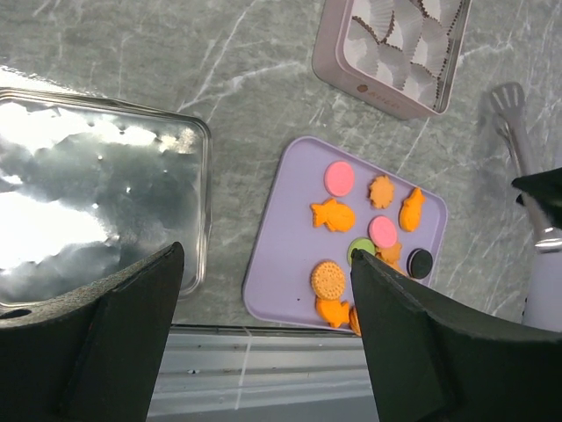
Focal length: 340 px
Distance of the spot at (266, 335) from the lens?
about 16.3 inches
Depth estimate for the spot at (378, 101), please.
about 17.4 inches
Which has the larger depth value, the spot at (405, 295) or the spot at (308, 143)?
the spot at (308, 143)
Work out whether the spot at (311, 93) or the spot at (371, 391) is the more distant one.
the spot at (371, 391)
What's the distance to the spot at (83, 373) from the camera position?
about 3.0 inches
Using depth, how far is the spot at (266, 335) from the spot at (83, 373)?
about 14.1 inches
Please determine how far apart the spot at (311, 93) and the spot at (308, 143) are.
about 2.4 inches
